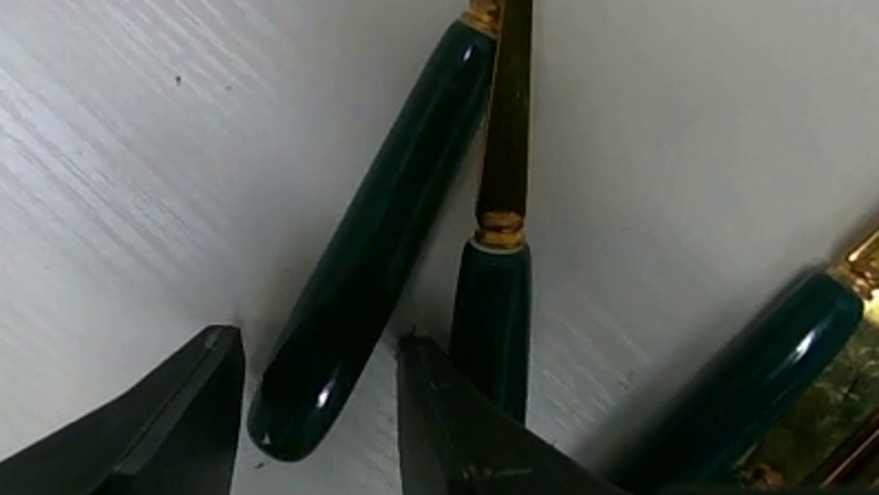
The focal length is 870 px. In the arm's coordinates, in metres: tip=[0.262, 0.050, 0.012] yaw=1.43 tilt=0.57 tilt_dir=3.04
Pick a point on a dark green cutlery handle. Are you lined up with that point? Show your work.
Dark green cutlery handle: pixel (380, 235)
Going straight down, the gripper lands at: (311, 350)
Offset right in the image ≈ 0.012 m
Offset up in the image ≈ 0.022 m
Image right, in the arm's axes = (cos(yaw), sin(yaw)) = (cos(1.43), sin(1.43)) = (0.140, 0.990)
Image up, in the arm's axes = (-sin(yaw), cos(yaw)) = (-0.990, 0.140)
Move = offset right × image right + offset up × image up = 0.012 × (0.140, 0.990) + 0.022 × (-0.990, 0.140) = (-0.020, 0.015) m
Target = tip + move = (0.262, 0.050) + (-0.020, 0.015) = (0.242, 0.065) m
Distance to move = √((-0.020)² + 0.015²) = 0.025 m
Lined up (within 0.02 m)? 0.025 ≥ 0.02, so no
